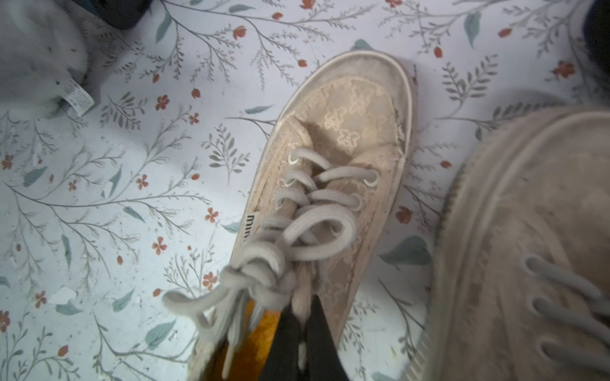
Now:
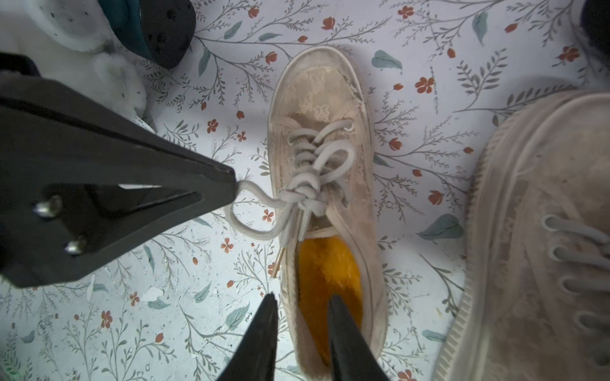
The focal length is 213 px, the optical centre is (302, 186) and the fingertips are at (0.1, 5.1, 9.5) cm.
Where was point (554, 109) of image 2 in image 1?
[547, 125]
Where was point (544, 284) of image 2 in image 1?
[517, 344]
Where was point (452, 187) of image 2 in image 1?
[424, 205]
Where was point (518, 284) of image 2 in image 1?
[486, 340]
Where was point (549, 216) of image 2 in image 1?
[531, 256]
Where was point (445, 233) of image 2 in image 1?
[410, 258]
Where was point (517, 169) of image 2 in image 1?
[499, 193]
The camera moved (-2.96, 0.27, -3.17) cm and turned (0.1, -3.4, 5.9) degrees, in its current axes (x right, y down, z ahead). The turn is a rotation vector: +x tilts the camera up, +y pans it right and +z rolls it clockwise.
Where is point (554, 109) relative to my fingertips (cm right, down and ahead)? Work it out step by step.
Same point in image 1: (547, 125)
Lens distortion: small
Corrected for the turn = (547, 125) rotated by (-0.1, 3.4, -5.9) degrees = (570, 94)
Parallax in x = 570 - 554 = 16 px
Pixels from centre = 570 - 302 = 268 px
Depth = (focal length * move right - pixels from centre * move ahead) / parallax = (213 * (-2.96) - 268 * (-3.17)) / 16 = (-630.48 - (-849.56)) / 16 = 219.08 / 16 = 13.7 cm
Right of the camera ≈ 16.3 cm
Down from the camera ≈ -4.6 cm
Offset = (right, down, depth) - fingertips = (16.3, -4.6, 13.7) - (0.1, 5.1, 9.5) = (16.2, -9.7, 4.2) cm
Would closing now pinch that exact spot? no
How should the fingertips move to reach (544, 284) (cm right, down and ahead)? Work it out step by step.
Same point in image 1: (517, 344)
Lens distortion: small
Corrected for the turn = (517, 344) rotated by (-0.1, 3.4, -5.9) degrees = (561, 330)
Parallax in y = 330 - 284 = 46 px
Pixels from centre = 330 - 186 = 144 px
Depth = (focal length * move down - pixels from centre * move ahead) / parallax = (213 * 0.27 - 144 * (-3.17)) / 46 = (57.51 - (-456.48)) / 46 = 513.99 / 46 = 11.2 cm
Right of the camera ≈ 12.7 cm
Down from the camera ≈ 4.8 cm
Offset = (right, down, depth) - fingertips = (12.7, 4.8, 11.2) - (0.1, 5.1, 9.5) = (12.6, -0.3, 1.7) cm
Would closing now pinch that exact spot? no
